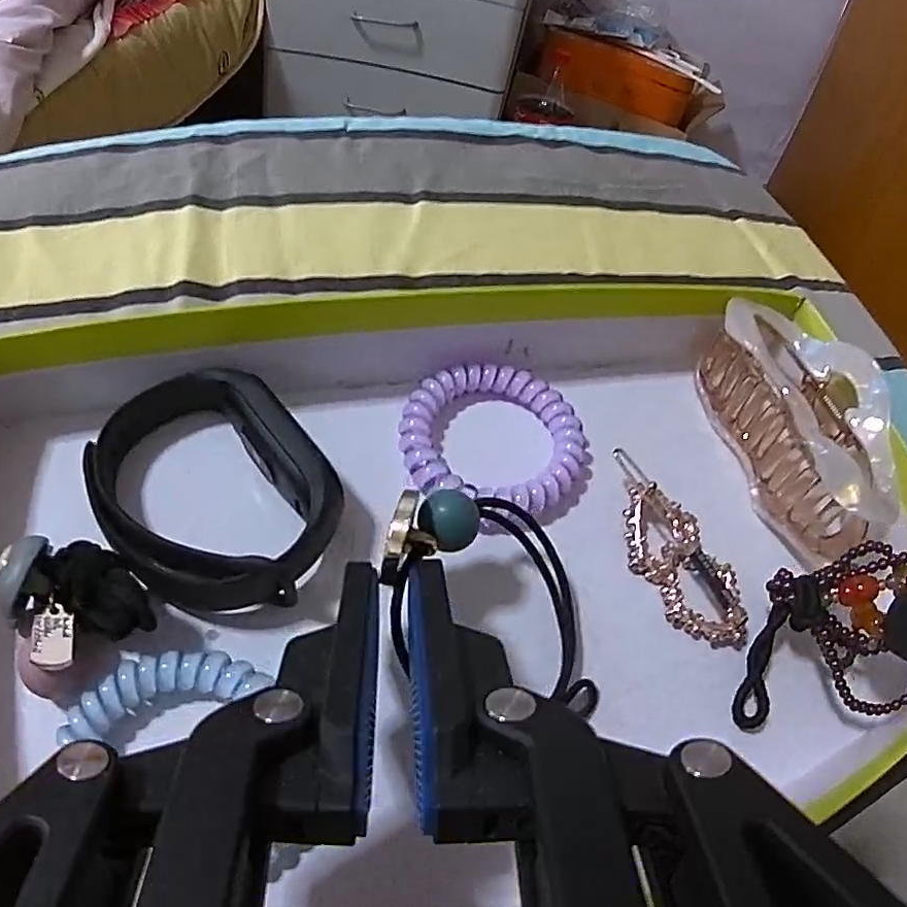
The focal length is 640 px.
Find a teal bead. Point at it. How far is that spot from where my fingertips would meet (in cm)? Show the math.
Where the fingertips would meet: pixel (388, 581), depth ~ 13.1 cm
Teal bead: pixel (447, 514), depth ~ 12.9 cm
Ahead = object depth - fingertip depth = 12.9 - 13.1 = -0.2 cm
Right of the fingertips ~ 1.2 cm
Down from the fingertips ~ -1.5 cm
Distance = sqrt(ahead**2 + right**2 + down**2) = sqrt((-0.2)**2 + 1.2**2 + (-1.5)**2) = 1.9 cm
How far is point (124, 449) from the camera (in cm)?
15.4
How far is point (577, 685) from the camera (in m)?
0.14
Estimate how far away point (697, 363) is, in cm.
20.4
